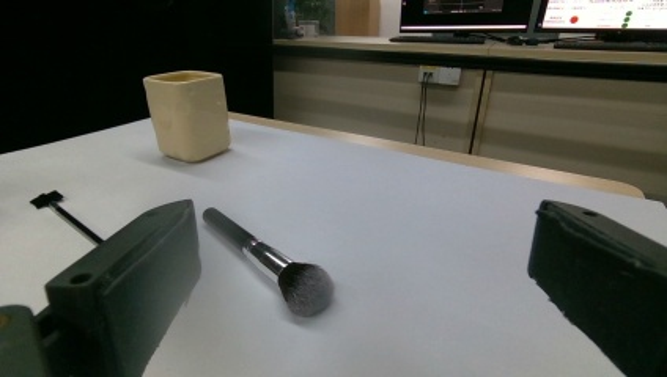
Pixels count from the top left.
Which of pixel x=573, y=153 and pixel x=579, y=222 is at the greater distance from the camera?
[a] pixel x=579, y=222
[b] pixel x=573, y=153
[b] pixel x=573, y=153
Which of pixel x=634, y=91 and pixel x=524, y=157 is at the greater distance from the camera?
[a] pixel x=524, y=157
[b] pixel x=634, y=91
[a] pixel x=524, y=157
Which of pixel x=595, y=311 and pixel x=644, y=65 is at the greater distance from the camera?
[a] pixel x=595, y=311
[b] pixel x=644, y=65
[b] pixel x=644, y=65
